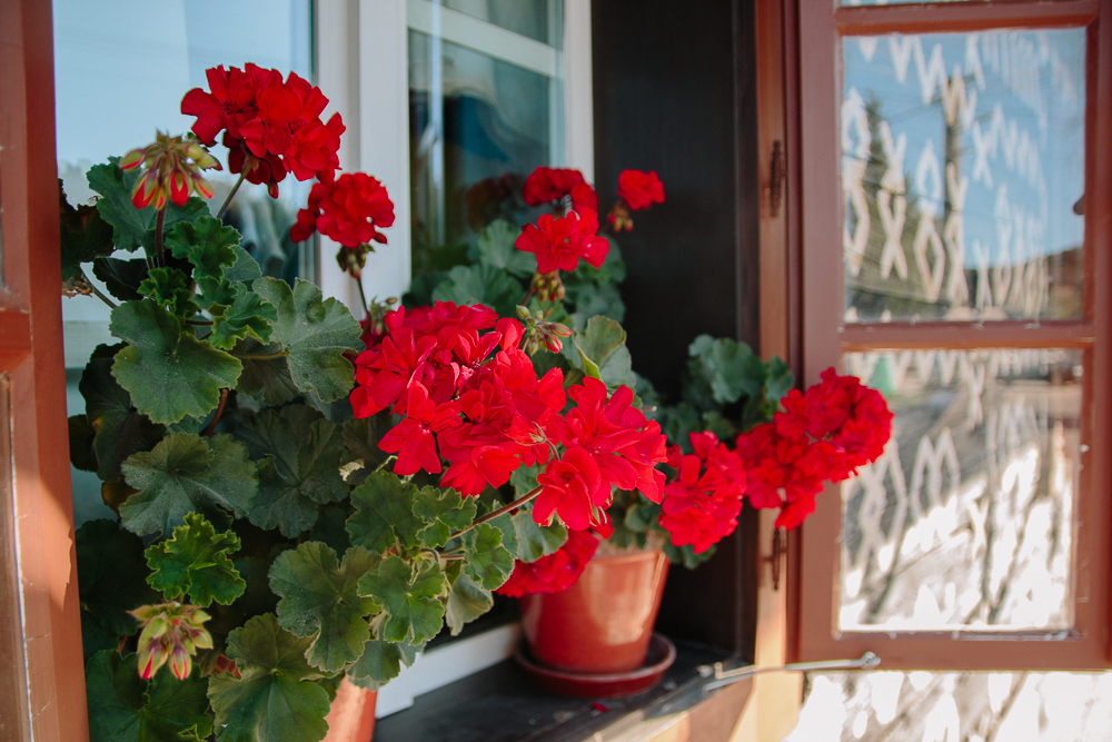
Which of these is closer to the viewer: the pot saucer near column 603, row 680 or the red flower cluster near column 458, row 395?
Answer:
red flower cluster
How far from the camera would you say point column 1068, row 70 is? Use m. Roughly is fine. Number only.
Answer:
0.88
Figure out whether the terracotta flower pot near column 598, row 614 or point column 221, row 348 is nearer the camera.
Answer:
point column 221, row 348
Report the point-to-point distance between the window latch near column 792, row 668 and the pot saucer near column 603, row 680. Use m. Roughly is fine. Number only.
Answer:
0.20
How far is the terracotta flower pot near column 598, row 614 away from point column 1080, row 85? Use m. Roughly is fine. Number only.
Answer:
0.69
